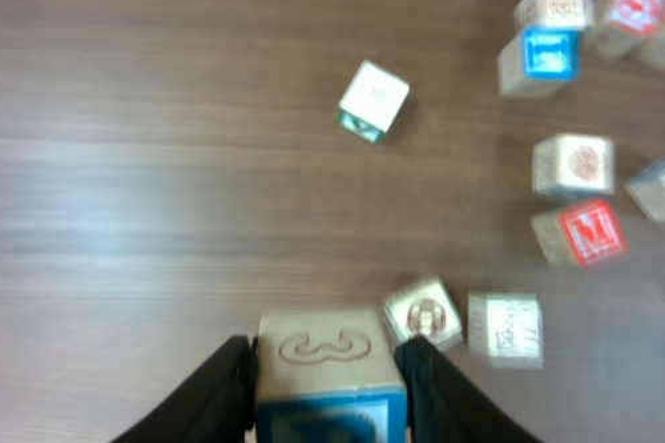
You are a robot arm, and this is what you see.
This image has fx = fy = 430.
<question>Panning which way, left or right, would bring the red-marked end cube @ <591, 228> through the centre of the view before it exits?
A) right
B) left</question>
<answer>A</answer>
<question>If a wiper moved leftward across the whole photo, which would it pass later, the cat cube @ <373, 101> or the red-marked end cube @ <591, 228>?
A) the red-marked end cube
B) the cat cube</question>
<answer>B</answer>
